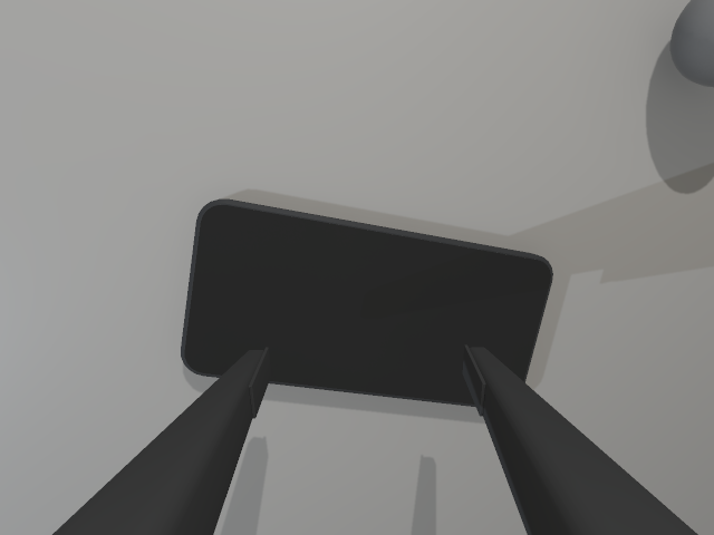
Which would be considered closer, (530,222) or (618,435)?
(530,222)

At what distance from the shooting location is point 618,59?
0.174m

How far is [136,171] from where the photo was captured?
15.9cm

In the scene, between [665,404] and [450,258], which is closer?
[450,258]

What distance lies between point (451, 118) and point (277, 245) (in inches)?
3.42

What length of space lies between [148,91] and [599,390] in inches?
9.29

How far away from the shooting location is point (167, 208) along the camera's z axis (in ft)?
0.536

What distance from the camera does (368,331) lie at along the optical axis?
0.174 m

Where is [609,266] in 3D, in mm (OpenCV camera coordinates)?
(115, 0, 192)

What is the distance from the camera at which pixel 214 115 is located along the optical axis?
0.522 ft

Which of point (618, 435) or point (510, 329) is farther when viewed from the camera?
point (618, 435)

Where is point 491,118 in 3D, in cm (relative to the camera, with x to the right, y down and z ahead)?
(5.5, -6.1, 17.2)

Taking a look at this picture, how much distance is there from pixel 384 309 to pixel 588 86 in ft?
0.414

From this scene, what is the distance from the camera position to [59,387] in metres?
0.171

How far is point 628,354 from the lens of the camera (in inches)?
7.94

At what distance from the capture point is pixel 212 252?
0.527 feet

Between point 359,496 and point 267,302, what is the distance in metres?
0.106
